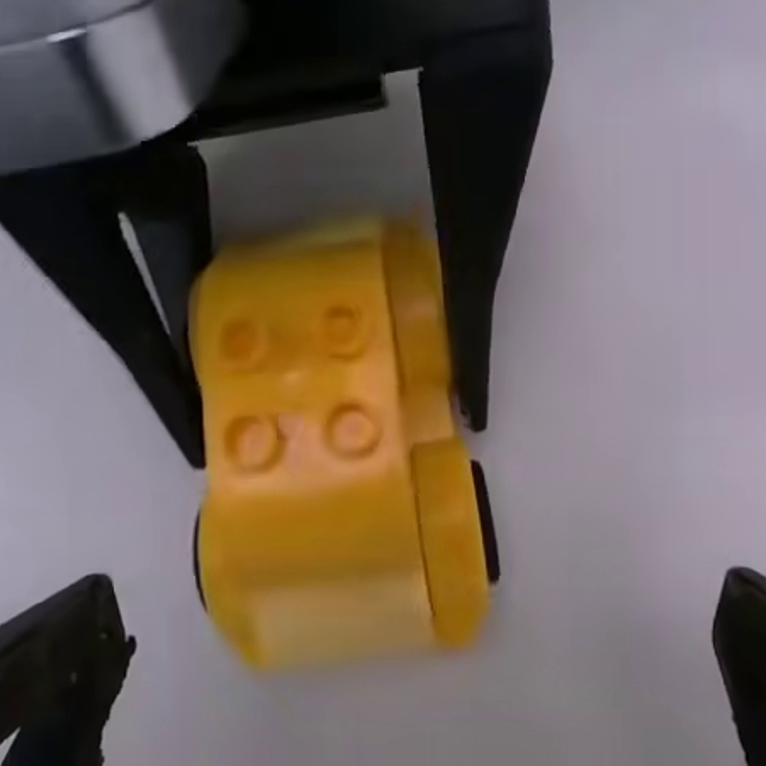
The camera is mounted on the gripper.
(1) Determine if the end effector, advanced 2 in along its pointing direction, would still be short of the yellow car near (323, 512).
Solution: no
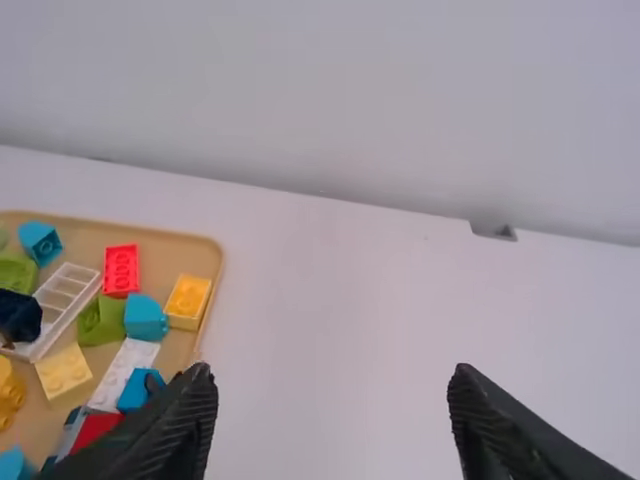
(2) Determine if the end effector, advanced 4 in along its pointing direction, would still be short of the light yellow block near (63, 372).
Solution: yes
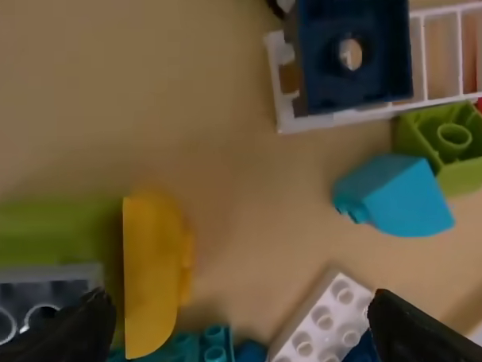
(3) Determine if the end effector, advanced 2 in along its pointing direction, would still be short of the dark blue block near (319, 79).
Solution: no
